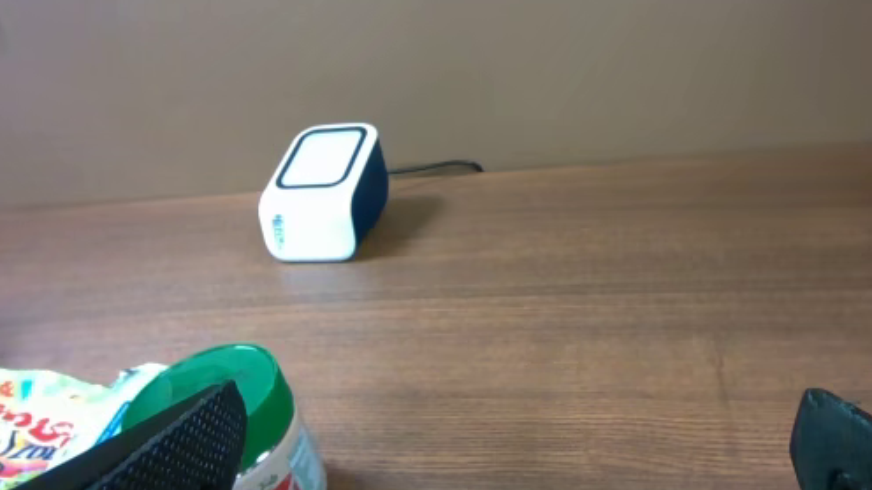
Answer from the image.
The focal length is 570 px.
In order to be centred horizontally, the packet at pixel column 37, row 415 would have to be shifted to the right.
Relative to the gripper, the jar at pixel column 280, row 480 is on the left.
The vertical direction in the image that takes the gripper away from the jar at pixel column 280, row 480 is up.
